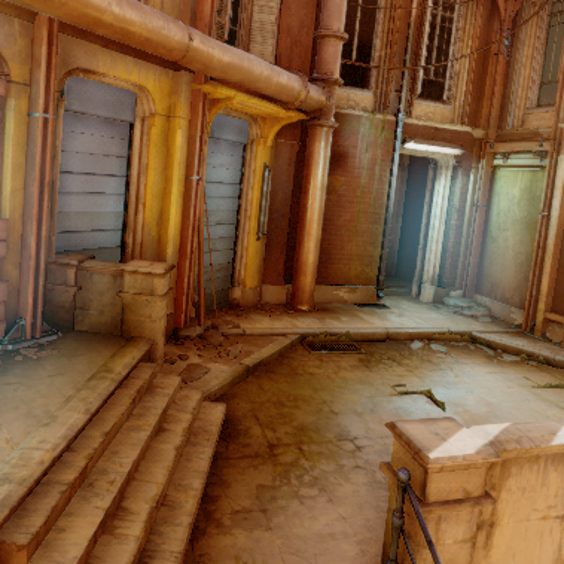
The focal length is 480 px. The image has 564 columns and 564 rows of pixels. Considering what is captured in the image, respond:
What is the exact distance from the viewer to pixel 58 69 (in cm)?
560

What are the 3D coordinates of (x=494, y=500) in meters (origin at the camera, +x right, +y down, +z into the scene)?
(1.56, 1.57, 3.81)

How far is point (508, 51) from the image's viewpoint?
1099 cm

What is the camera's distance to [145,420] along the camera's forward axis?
16.7ft

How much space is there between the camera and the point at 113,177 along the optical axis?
7.00 m

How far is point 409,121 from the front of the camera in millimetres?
11002

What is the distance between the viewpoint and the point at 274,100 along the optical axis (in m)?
9.60

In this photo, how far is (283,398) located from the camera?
271 inches

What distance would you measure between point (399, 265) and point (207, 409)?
9.87m

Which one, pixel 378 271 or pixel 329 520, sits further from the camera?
pixel 378 271

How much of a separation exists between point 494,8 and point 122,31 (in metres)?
9.93

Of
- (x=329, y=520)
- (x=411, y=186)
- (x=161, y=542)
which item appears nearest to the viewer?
(x=161, y=542)

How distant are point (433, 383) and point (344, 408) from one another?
199cm

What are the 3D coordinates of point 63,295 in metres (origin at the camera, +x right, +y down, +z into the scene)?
(-2.96, 0.15, 6.42)

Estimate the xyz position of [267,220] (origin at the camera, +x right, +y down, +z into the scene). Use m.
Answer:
(-0.33, -1.35, 10.08)

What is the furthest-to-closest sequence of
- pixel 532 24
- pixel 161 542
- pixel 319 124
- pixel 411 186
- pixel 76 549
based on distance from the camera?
pixel 411 186 → pixel 532 24 → pixel 319 124 → pixel 161 542 → pixel 76 549

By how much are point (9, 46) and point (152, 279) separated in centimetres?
324

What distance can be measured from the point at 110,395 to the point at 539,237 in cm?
938

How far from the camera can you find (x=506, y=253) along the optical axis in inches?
457

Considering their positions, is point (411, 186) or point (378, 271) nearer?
point (378, 271)

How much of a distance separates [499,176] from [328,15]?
5.81 meters

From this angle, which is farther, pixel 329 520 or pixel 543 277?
pixel 543 277

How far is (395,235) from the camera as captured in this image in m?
14.5
